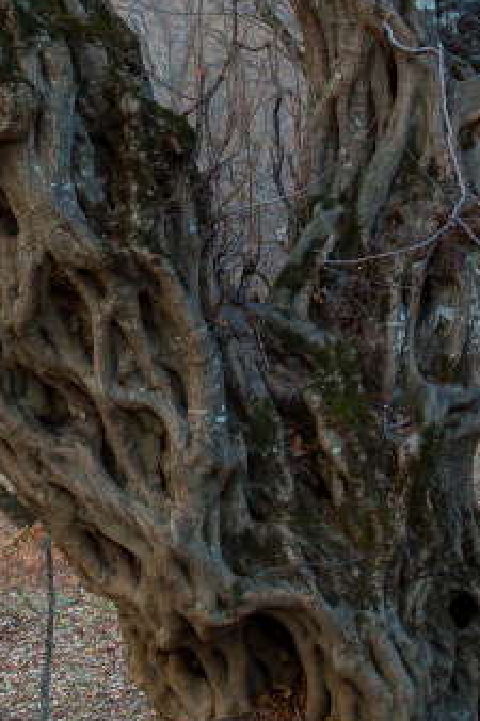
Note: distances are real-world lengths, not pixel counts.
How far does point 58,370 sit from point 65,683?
6.00 m

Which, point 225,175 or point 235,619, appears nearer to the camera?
point 235,619

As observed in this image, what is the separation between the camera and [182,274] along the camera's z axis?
13.0 ft

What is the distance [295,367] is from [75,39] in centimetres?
144

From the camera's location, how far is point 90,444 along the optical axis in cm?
399

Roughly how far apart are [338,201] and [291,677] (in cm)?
178

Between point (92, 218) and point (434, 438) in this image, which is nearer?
point (92, 218)

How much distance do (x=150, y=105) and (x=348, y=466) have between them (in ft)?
4.71

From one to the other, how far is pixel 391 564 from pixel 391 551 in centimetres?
4

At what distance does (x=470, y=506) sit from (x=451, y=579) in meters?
0.29

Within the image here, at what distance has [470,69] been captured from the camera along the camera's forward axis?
487 cm

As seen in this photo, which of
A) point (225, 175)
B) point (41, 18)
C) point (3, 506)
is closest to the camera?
point (41, 18)

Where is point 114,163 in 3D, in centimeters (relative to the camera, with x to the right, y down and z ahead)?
(-42, -67, 391)

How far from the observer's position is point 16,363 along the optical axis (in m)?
3.97

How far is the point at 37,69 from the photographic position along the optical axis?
3.60 metres

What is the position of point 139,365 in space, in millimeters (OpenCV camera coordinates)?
(-336, 16, 3929)

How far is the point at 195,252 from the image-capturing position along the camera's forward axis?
400cm

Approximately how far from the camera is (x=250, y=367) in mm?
4183

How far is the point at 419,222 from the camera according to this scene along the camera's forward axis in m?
4.53

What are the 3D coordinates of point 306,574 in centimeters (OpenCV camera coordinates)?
(21, 71, 410)

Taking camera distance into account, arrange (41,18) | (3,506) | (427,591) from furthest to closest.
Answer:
1. (3,506)
2. (427,591)
3. (41,18)

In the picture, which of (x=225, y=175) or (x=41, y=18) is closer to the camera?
(x=41, y=18)

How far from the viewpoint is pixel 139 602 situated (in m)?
4.17
